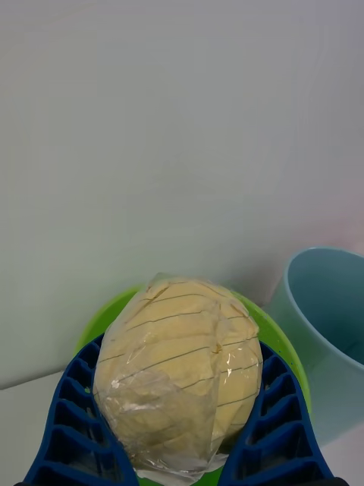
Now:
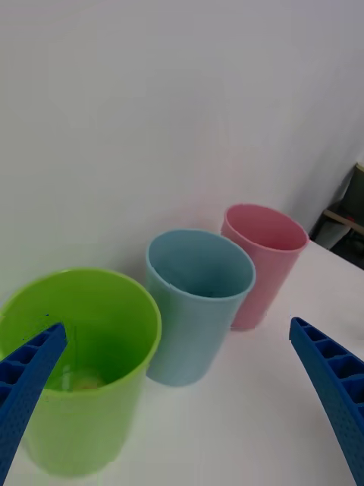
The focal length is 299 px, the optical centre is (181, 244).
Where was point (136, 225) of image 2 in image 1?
[262, 231]
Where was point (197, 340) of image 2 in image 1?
[331, 416]
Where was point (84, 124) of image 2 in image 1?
[236, 84]
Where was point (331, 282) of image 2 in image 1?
out of view
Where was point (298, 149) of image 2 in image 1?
out of view
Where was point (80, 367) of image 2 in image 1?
hidden
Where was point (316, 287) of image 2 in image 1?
out of view
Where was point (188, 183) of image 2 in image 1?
[340, 186]
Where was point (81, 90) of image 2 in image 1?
[245, 31]
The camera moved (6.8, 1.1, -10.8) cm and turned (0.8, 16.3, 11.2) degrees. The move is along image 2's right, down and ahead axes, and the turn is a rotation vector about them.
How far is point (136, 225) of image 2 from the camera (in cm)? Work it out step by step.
In image 1: (262, 231)
Lens distortion: small
With the camera's turn undone = (262, 231) rotated by (-0.8, -16.3, -11.2) degrees = (172, 229)
Shift in x = 172 - 136 = 36 px
Pixels from centre = 172 - 181 = -9 px
Depth = (focal length · move right - pixels from centre · move ahead) / shift = (299 · 6.8 - (-9) · (-10.8)) / 36 = (2033.2 - 97.2) / 36 = 1936 / 36 = 53.8 cm
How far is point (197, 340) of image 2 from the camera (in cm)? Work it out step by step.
In image 1: (331, 416)
Lens distortion: small
With the camera's turn undone = (331, 416) rotated by (-0.8, -16.3, -11.2) degrees = (264, 382)
Shift in x = 264 - 197 = 67 px
Pixels from centre = 264 - 181 = 83 px
Depth = (focal length · move right - pixels from centre · move ahead) / shift = (299 · 6.8 - 83 · (-10.8)) / 67 = (2033.2 - (-896.4)) / 67 = 2929.6 / 67 = 43.7 cm
